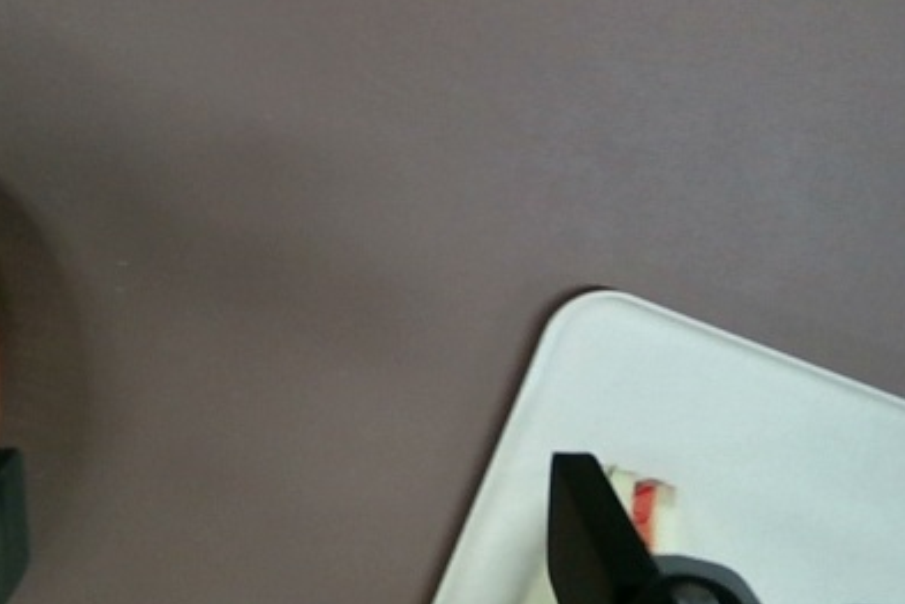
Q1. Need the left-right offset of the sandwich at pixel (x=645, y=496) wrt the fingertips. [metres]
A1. 0.162 metres to the right.

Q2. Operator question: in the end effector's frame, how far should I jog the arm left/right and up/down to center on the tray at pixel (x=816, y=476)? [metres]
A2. 0.252 metres to the right / 0.153 metres down.

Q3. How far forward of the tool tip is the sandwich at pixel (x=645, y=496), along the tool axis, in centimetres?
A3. 27.6 centimetres.

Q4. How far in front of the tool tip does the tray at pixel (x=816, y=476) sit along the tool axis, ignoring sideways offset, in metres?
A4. 0.278 metres.

